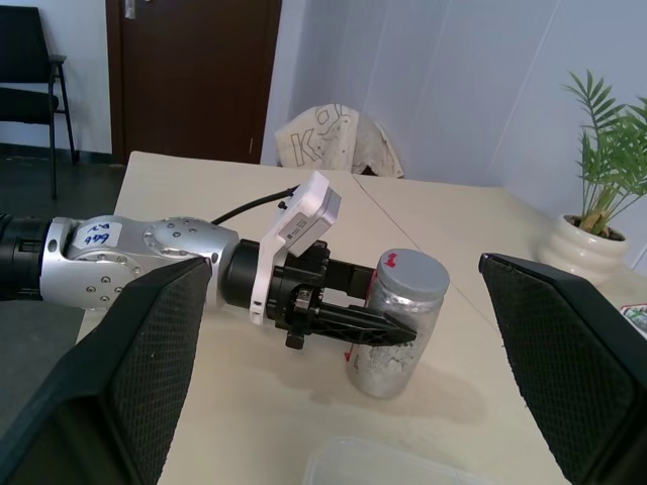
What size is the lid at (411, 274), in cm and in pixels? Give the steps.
Actual span ≈ 4.7 cm
Edge pixels: (379, 263), (446, 286)
Span in the image = √((446 - 379)² + (286 - 263)²) = 71 px
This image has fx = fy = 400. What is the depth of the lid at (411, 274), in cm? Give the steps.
Distance = focal length × actual span / span in the image = 400 × 4.7 / 71 = 26.5 cm
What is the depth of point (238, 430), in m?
0.256
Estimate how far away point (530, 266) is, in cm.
8.6
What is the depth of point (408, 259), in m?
0.283
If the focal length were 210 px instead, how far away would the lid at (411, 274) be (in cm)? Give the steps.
Distance = focal length × actual span / span in the image = 210 × 4.7 / 71 = 13.9 cm
